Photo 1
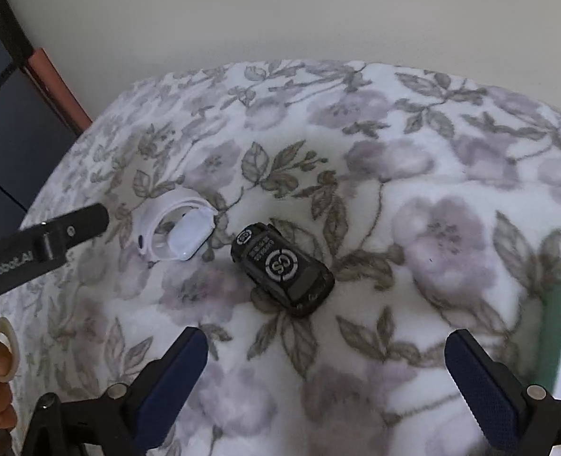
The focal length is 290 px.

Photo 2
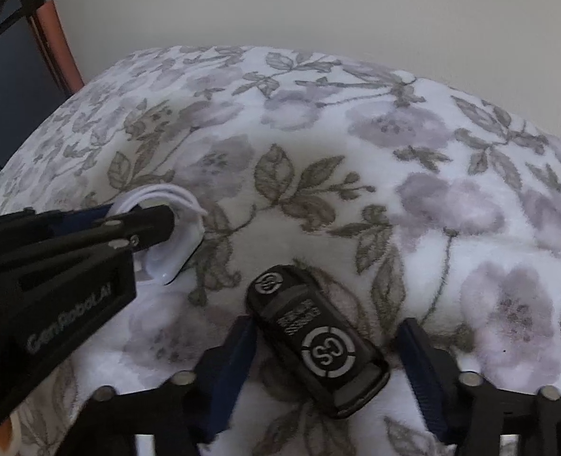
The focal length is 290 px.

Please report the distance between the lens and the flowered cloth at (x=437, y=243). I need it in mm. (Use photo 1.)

Roughly 154 millimeters.

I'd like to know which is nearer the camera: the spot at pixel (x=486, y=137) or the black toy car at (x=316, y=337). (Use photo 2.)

The black toy car at (x=316, y=337) is nearer.

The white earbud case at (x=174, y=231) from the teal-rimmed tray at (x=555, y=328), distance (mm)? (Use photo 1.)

About 259 millimeters, straight-line.

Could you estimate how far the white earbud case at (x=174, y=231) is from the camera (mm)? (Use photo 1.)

223 millimeters.

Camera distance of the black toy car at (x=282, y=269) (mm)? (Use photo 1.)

The camera is 152 millimeters from the black toy car at (x=282, y=269).

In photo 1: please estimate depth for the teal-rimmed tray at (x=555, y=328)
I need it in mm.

About 86 millimeters from the camera.

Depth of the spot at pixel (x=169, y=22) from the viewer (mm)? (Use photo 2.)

The camera is 427 millimeters from the spot at pixel (x=169, y=22).

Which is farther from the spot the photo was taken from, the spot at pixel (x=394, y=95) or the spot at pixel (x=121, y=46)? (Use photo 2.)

the spot at pixel (x=121, y=46)

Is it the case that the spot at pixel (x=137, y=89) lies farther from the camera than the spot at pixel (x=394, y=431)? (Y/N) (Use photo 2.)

Y

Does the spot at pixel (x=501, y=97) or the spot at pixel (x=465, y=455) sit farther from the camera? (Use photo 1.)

The farther one is the spot at pixel (x=501, y=97).

